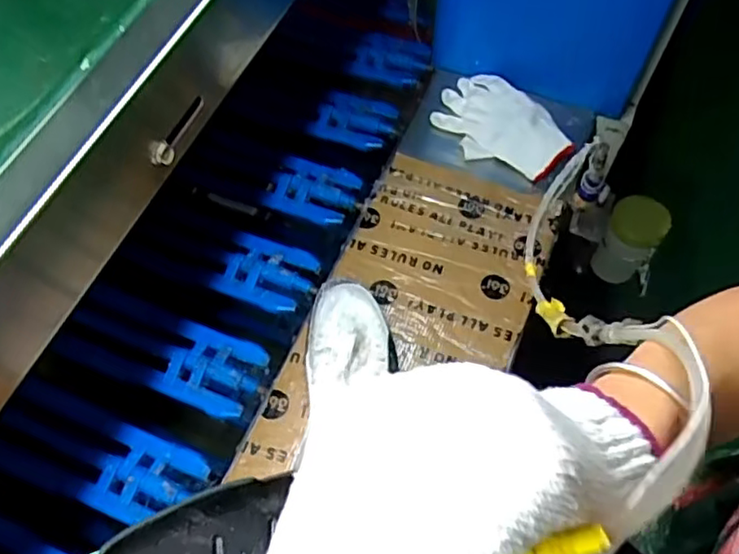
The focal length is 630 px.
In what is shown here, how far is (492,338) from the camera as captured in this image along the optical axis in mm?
721

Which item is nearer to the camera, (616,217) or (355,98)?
(616,217)

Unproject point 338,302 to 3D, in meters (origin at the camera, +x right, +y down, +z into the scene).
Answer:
(-0.035, 0.028, 0.690)

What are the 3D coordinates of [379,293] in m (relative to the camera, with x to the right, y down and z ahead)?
(0.012, 0.020, 0.753)

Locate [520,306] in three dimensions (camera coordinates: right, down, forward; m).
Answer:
(0.178, 0.035, 0.738)

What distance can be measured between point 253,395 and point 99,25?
440 mm

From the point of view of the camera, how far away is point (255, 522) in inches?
10.01

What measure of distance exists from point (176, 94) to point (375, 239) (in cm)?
38.9

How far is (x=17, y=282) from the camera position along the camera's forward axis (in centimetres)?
74.4

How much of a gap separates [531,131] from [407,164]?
17.1 centimetres

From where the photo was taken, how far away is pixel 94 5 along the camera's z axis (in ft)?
1.45

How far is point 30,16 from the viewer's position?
0.43m

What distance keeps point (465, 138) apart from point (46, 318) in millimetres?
586

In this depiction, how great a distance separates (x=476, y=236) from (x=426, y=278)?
0.286ft

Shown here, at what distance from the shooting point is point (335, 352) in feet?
2.21

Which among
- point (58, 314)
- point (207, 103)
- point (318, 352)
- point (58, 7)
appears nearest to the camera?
point (58, 7)

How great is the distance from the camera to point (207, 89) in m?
0.95

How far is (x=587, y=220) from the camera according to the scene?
85.7 centimetres

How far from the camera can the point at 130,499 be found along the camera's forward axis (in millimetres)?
675

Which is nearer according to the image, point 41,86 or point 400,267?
point 41,86

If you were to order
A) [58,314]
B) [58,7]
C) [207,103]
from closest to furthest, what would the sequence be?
[58,7], [58,314], [207,103]

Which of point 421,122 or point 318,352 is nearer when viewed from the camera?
point 318,352

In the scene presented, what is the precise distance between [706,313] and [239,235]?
0.62m
